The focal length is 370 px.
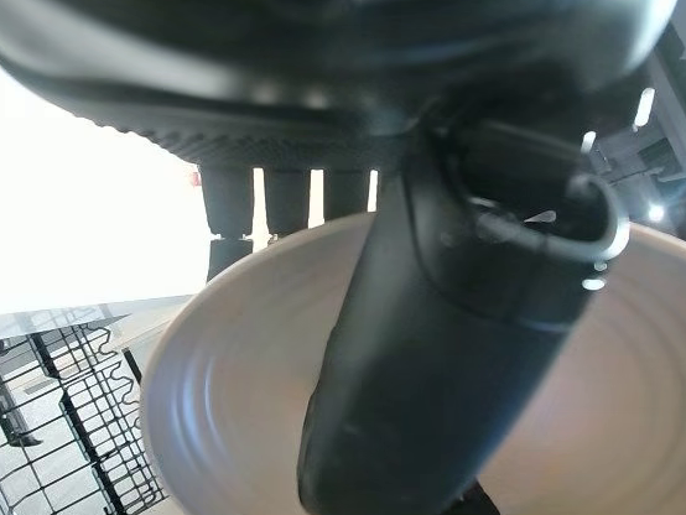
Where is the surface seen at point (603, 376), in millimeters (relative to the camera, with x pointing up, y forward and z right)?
(-44, 138, 96)

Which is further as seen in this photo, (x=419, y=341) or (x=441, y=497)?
(x=441, y=497)

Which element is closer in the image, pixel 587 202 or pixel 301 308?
pixel 587 202

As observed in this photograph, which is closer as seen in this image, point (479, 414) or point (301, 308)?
point (479, 414)

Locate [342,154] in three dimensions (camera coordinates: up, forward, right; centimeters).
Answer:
(1.9, 7.1, 0.0)

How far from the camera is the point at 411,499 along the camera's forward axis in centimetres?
8.8

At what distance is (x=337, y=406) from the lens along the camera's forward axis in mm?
73

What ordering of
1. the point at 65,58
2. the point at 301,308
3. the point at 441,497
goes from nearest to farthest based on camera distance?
1. the point at 65,58
2. the point at 441,497
3. the point at 301,308

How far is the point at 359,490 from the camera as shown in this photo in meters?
0.09

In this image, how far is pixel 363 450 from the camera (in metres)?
0.08

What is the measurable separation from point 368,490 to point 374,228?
0.07 meters

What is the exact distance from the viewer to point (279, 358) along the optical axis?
5.24 inches

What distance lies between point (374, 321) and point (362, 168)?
0.03 m

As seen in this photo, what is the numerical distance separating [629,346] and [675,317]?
0.02m

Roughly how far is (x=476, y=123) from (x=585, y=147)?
0.053ft

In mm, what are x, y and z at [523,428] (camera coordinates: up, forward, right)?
(-70, 151, 73)

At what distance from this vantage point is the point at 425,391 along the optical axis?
2.52 inches

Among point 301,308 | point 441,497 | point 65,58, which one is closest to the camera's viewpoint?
point 65,58

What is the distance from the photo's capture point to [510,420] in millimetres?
66

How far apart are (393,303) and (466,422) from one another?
0.03m

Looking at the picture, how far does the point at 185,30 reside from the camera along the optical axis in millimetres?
50

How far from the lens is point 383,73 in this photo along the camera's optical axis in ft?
0.20

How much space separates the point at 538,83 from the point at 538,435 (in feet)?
0.47
